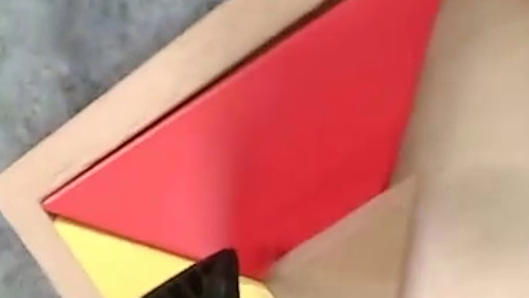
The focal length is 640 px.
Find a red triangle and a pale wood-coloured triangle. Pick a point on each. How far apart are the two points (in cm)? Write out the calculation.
Red triangle: at (290, 142), depth: about 12.5 cm
Pale wood-coloured triangle: at (339, 284), depth: about 13.1 cm
Offset in the image plane: about 3.0 cm
Depth offset = 13.1 - 12.5 = 0.6 cm
Distance = sqrt(offset in the image plane^2 + depth offset^2) = sqrt(3.0^2 + 0.6^2) = 3.1 cm
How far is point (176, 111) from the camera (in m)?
0.130
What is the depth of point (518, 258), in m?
0.126
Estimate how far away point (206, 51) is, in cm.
12.3
